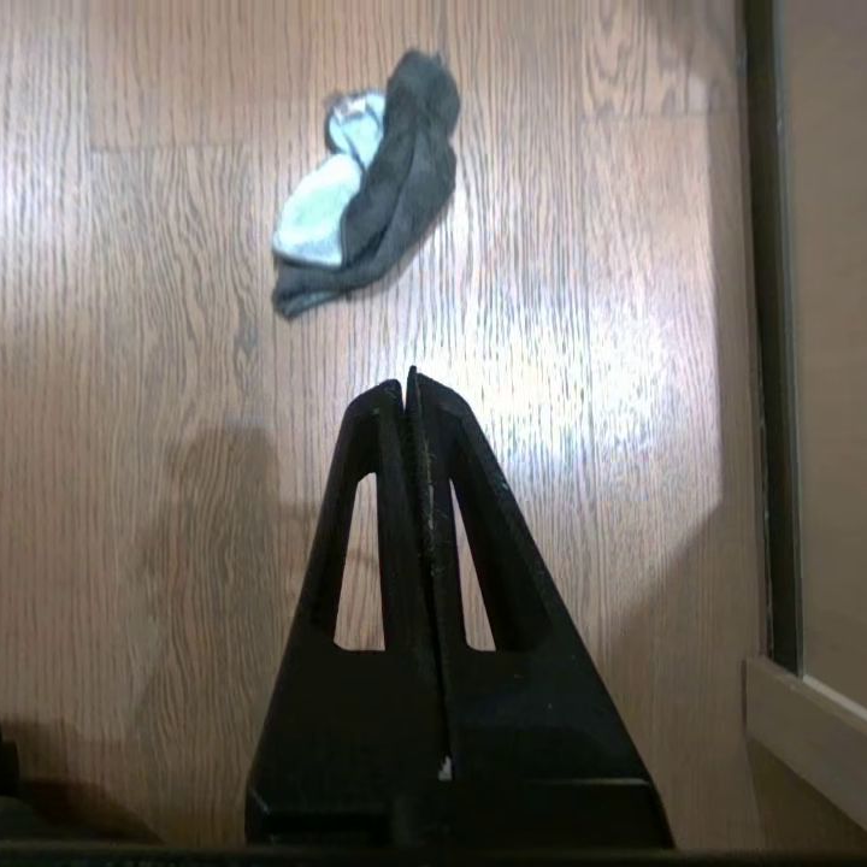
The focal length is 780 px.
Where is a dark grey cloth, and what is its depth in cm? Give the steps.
Pixel: (396, 206)
Opposite edges: (320, 304), (454, 81)
Size in the image = sqrt((454 - 320)^2 + (304 - 81)^2) = 260 px
Real size ≈ 19.8 cm
Distance from the camera = focal length * real size / size in the image = 780 * 19.8 / 260 = 59.4 cm
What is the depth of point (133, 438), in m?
0.610
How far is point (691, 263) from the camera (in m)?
0.598
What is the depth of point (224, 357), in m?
0.608
